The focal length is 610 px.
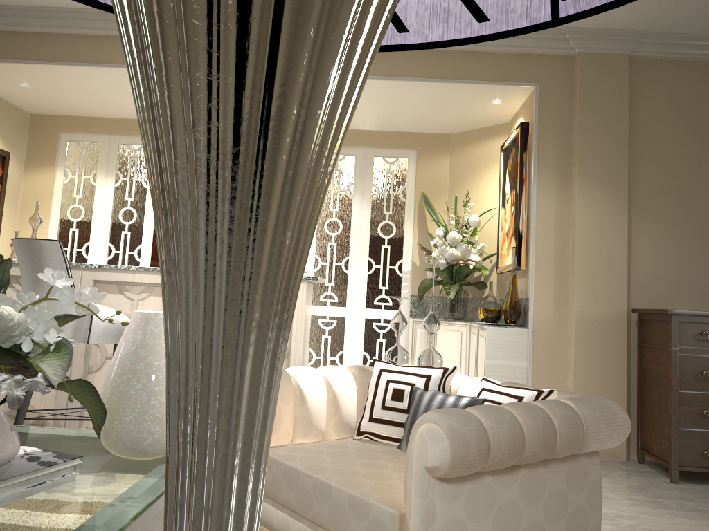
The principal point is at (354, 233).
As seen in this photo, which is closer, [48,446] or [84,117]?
[84,117]

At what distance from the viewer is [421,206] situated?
15.1 ft

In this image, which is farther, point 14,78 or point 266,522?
point 14,78

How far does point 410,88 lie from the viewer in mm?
3735

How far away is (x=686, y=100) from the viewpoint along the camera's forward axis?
11.6ft

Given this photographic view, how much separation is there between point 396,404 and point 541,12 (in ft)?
4.95

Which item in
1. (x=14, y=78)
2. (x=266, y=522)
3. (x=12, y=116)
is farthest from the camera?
(x=12, y=116)

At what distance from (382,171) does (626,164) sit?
1.79 meters

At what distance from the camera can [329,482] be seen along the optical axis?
1404 mm

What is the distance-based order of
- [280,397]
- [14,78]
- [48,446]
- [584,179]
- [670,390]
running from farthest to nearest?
[48,446], [14,78], [584,179], [670,390], [280,397]

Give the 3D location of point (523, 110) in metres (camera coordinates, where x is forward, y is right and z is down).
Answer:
(3.84, 1.06, -0.77)

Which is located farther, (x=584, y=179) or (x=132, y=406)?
(x=584, y=179)

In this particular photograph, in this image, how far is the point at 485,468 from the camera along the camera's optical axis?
1.23 metres

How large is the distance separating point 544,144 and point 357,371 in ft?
7.01

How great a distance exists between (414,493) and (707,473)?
102 inches

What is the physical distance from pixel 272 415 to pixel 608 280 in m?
3.48

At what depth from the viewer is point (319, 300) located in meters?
4.55

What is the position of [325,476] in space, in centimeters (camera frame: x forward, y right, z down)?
(144, -7, 57)

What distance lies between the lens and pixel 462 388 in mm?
1815

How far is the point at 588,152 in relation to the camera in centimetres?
345

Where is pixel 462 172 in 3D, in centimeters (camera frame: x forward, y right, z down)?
(452, 80, -44)

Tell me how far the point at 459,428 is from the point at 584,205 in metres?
2.55

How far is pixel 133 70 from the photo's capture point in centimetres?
19
